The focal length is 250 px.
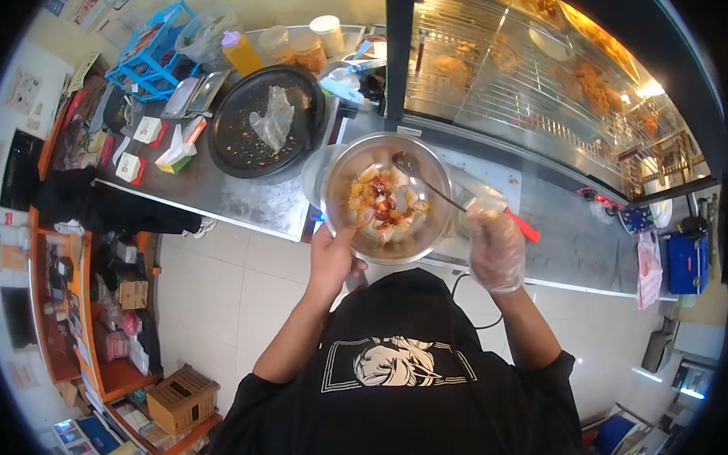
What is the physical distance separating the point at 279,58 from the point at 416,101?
45.1cm

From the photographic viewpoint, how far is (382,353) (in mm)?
264

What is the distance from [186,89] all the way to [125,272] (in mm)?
1592

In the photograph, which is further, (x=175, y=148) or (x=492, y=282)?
(x=175, y=148)

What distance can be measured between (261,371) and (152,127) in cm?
97.8

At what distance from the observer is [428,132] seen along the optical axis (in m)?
0.641

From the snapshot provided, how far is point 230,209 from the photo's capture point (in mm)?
652

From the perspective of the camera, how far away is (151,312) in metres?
1.419

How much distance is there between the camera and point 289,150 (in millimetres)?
609

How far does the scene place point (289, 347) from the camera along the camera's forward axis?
1.119 ft

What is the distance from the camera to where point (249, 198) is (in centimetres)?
66.9

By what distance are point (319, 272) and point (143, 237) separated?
1929 millimetres

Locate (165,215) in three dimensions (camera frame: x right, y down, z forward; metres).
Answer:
(-1.488, -0.087, 1.443)

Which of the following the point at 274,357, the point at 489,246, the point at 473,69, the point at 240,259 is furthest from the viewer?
the point at 240,259

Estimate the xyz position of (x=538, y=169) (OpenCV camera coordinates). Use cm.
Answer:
(53.3, -17.6, 61.3)

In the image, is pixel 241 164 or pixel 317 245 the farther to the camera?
pixel 241 164

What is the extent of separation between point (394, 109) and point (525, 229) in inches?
17.53

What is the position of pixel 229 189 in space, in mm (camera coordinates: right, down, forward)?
(-407, -116, 675)

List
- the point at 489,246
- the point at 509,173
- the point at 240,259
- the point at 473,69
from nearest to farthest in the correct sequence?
the point at 489,246
the point at 473,69
the point at 509,173
the point at 240,259

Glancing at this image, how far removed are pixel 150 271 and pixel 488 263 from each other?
2157 millimetres

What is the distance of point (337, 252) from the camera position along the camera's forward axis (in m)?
0.361

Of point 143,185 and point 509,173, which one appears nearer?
point 509,173

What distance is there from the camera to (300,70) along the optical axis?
0.626 meters
